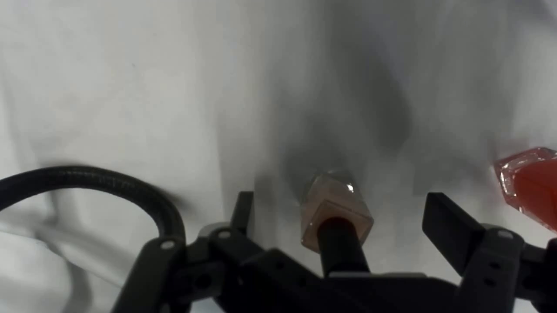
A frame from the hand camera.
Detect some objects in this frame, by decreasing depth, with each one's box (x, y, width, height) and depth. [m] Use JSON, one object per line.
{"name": "red plastic bottle", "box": [494, 147, 63, 85], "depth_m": 0.159}
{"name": "clear plastic bottle", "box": [301, 173, 73, 80], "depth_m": 0.155}

